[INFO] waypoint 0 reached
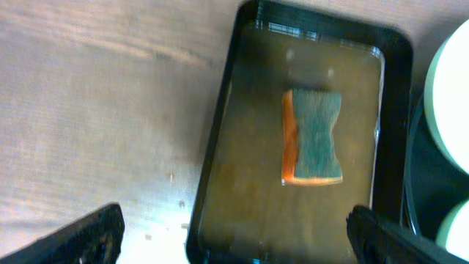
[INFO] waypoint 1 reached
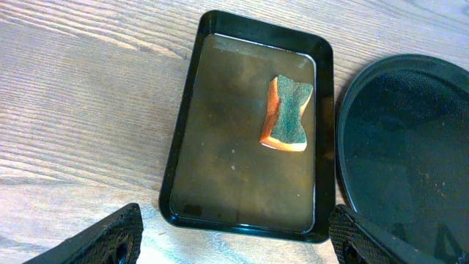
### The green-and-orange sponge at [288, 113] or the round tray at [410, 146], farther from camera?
The round tray

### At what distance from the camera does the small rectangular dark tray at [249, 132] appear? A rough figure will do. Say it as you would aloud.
Three hundred nine millimetres

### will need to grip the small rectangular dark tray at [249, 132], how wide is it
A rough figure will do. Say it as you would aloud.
One hundred ninety-five millimetres

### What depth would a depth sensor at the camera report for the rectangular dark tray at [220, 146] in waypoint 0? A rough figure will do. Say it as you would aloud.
Two hundred fifty-one millimetres

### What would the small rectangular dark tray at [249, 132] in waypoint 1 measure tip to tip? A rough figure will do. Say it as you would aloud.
Two hundred seventy-four millimetres

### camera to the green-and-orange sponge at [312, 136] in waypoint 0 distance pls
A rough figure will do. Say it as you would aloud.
Two hundred thirty-one millimetres

